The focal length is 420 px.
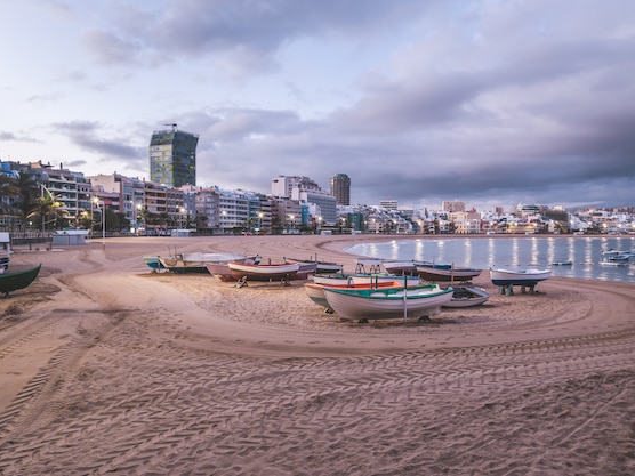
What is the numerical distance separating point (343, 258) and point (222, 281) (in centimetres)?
2270

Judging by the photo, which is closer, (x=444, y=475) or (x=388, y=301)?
(x=444, y=475)

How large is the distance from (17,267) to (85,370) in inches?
923

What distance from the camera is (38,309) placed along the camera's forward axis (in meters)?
14.3

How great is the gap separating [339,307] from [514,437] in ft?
25.6

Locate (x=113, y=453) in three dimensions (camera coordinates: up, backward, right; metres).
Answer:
(-2.70, -5.28, -2.55)

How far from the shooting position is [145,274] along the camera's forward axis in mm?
26047

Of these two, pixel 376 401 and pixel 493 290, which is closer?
pixel 376 401

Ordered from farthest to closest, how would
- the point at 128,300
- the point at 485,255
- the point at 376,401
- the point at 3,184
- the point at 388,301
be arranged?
the point at 485,255 → the point at 3,184 → the point at 128,300 → the point at 388,301 → the point at 376,401

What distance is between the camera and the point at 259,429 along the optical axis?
19.6 ft

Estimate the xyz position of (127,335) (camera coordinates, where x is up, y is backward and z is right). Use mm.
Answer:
(-2598, -11274, -5078)

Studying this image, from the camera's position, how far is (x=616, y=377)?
26.6 feet

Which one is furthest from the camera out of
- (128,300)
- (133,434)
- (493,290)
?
(493,290)

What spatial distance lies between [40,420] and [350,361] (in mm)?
5582

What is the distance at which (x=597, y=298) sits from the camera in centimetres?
2027

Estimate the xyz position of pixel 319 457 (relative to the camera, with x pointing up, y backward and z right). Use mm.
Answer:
(-2729, -5256, 21)

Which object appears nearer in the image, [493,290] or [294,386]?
[294,386]

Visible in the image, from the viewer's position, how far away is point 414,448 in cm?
547

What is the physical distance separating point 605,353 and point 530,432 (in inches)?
214

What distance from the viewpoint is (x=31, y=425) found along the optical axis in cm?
602

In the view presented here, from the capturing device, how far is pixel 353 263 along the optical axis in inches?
1531

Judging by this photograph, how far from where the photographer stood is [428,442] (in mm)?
5628

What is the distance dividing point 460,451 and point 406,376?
2757 mm
